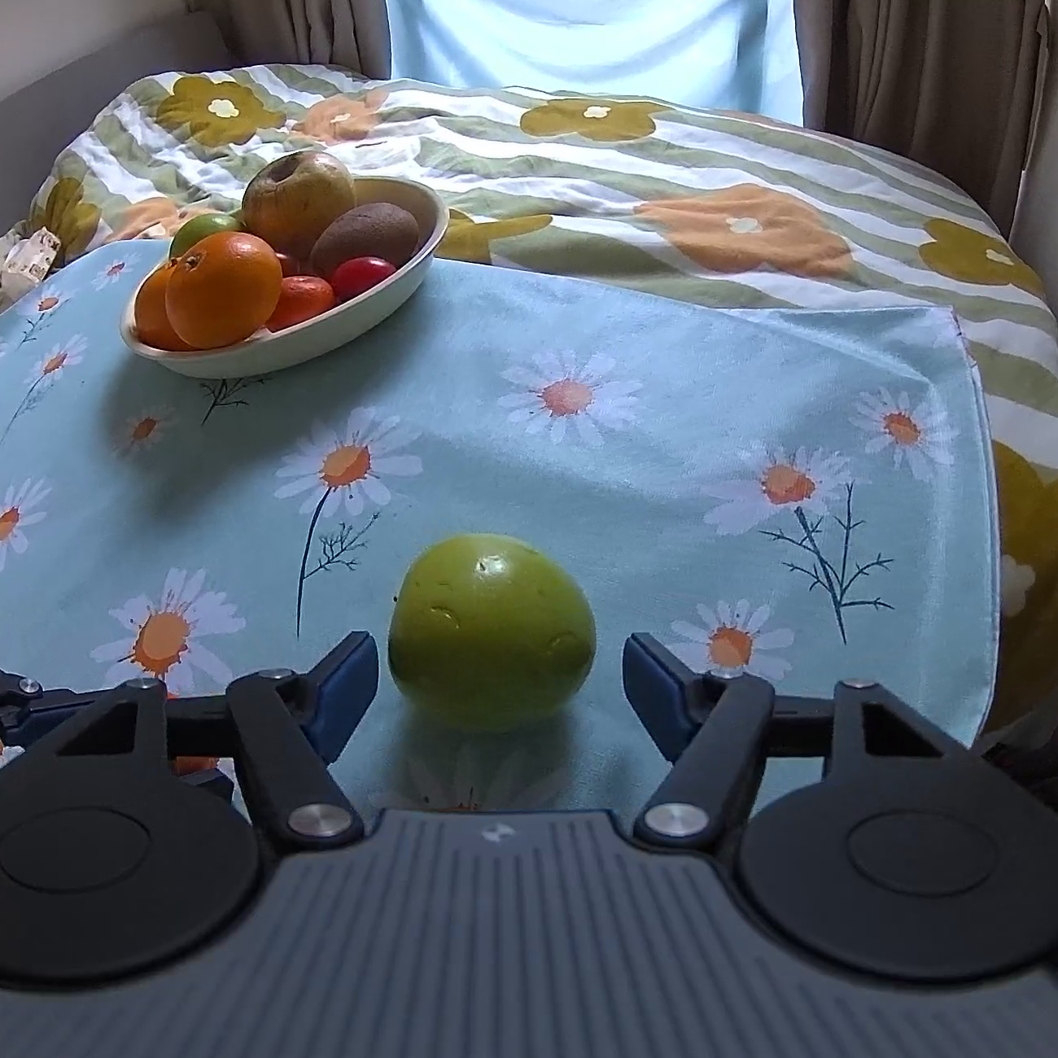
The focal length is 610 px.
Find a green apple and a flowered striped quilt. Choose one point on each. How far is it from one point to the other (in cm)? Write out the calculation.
Green apple: at (490, 633), depth ≈ 12.5 cm
Flowered striped quilt: at (707, 207), depth ≈ 71.1 cm
Offset in the image plane ≈ 50.7 cm
Depth offset = 71.1 - 12.5 = 58.6 cm
Total distance = √(offset in the image plane² + depth offset²) = √(50.7² + 58.6²) = 77.5 cm
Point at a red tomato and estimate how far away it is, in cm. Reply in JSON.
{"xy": [355, 277], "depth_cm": 28.0}
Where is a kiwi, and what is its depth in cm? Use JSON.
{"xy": [377, 229], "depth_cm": 29.9}
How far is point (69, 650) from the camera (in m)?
0.199
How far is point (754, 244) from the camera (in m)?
0.637
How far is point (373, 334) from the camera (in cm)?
29.9
